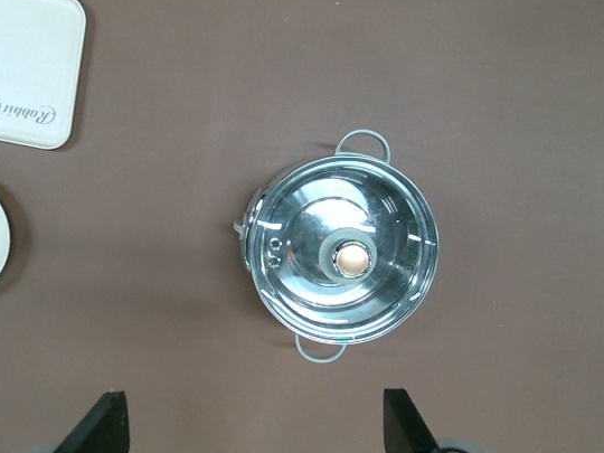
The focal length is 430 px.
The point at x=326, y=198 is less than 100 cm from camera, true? Yes.
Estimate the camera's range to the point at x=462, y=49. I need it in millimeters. 673
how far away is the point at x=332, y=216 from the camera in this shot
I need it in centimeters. 64.4
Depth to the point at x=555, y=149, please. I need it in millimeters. 701
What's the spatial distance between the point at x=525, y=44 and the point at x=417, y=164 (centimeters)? 24.5
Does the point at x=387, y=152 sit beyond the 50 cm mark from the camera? Yes.
